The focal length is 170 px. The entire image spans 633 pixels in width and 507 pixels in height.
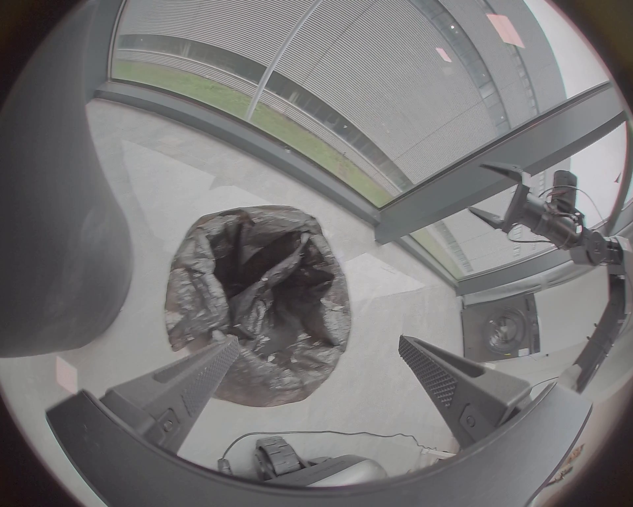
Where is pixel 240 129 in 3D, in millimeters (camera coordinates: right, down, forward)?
(-256, -418, 464)

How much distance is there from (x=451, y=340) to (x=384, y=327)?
3.289 ft

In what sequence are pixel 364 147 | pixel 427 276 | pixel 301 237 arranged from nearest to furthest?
pixel 301 237
pixel 364 147
pixel 427 276

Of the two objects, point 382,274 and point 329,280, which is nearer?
point 329,280

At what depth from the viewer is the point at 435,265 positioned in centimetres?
107.4

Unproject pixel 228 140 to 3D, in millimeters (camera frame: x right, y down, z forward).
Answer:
(-293, -379, 465)

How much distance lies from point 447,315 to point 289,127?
1581 millimetres

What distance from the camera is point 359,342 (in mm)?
532

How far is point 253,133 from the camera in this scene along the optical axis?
48.9cm

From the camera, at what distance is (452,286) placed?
1.375 meters

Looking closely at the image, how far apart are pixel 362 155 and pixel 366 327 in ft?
2.067

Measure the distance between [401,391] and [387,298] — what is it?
42.5cm

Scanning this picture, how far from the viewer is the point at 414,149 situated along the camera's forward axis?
50.6 cm

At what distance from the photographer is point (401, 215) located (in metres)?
0.654

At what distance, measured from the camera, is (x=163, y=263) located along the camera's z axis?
0.292 m

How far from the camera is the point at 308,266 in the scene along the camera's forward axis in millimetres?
261

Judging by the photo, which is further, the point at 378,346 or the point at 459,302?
the point at 459,302

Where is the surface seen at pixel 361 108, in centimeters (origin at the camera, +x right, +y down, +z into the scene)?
(14.0, -45.4, 42.1)

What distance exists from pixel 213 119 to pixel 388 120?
56.9 cm

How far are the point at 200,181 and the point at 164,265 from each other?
0.244 metres

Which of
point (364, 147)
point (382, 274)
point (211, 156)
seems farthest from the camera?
point (382, 274)

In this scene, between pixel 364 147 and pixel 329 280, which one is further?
pixel 364 147

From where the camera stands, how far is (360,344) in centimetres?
53.1
